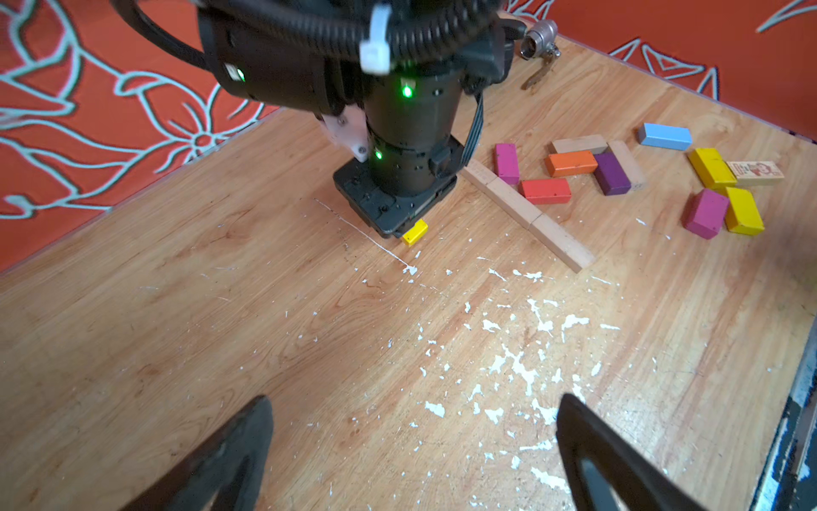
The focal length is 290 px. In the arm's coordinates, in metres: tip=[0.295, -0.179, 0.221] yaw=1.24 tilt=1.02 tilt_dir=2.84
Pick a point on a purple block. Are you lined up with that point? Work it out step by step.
Purple block: at (506, 162)
Spot straight below the gripper: (423, 424)
Error right in the image ≈ 0.123 m
Error up in the image ≈ 0.298 m
Image right, in the arm's axes = (cos(yaw), sin(yaw)) = (cos(1.24), sin(1.24)) = (0.325, 0.946)
Image up, in the arm's axes = (-sin(yaw), cos(yaw)) = (-0.946, 0.325)
Move = error right · image right + error up · image up = 0.123 · (0.325, 0.946) + 0.298 · (-0.946, 0.325) = (-0.242, 0.213) m
Target = tip + move = (0.295, -0.179) + (-0.242, 0.213) = (0.053, 0.034) m
Distance to move = √((-0.242)² + 0.213²) = 0.322 m
Lined up (within 0.02 m)? 0.322 ≥ 0.02, so no
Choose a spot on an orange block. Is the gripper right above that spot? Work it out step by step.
Orange block: at (566, 164)
Spot straight below the gripper: (423, 424)
Error right in the image ≈ 0.205 m
Error up in the image ≈ 0.293 m
Image right, in the arm's axes = (cos(yaw), sin(yaw)) = (cos(1.24), sin(1.24)) = (0.325, 0.946)
Image up, in the arm's axes = (-sin(yaw), cos(yaw)) = (-0.946, 0.325)
Move = error right · image right + error up · image up = 0.205 · (0.325, 0.946) + 0.293 · (-0.946, 0.325) = (-0.211, 0.289) m
Target = tip + move = (0.295, -0.179) + (-0.211, 0.289) = (0.084, 0.110) m
Distance to move = √((-0.211)² + 0.289²) = 0.358 m
Lined up (within 0.02 m)? 0.358 ≥ 0.02, so no
